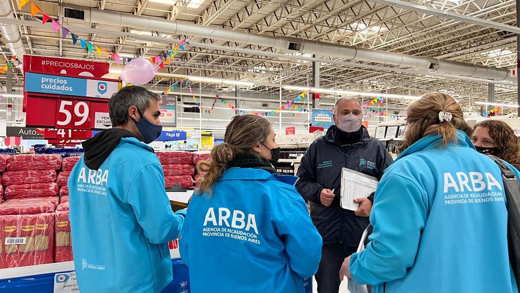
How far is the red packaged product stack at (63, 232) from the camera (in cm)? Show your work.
Endpoints: (63, 202), (63, 261)
Real span: about 33.6 cm
Span in the image = 261 - 202 = 59 px
Focal length: about 390 px
Depth = focal length * real span / span in the image = 390 * 33.6 / 59 = 222.1 cm
